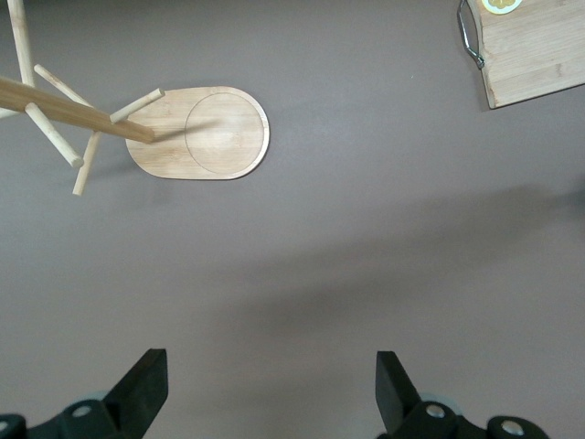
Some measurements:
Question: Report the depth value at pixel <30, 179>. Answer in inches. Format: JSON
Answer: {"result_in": 21.7}

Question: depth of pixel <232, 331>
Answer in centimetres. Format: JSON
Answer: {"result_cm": 57.1}

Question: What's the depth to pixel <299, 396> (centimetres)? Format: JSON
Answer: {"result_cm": 58.2}

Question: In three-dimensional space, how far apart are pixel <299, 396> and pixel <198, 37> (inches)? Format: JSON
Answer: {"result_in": 22.9}

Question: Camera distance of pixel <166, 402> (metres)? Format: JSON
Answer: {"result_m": 0.592}

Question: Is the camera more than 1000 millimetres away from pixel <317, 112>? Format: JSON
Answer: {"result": false}

